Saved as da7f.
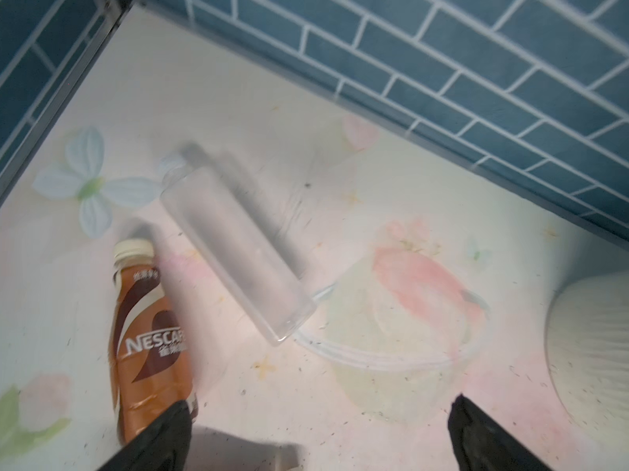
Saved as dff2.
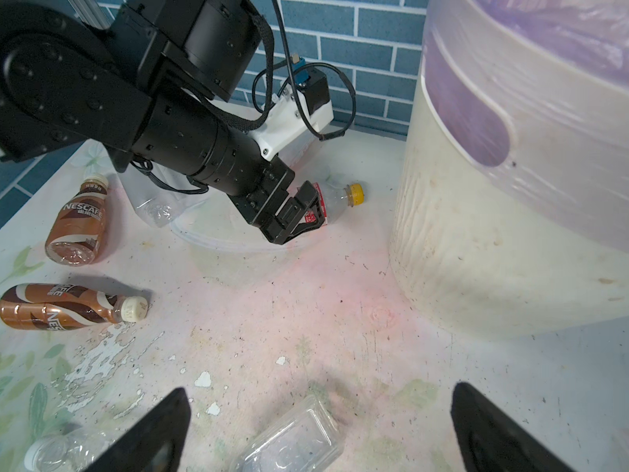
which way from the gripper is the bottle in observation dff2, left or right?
left
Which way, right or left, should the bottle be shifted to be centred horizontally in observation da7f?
right
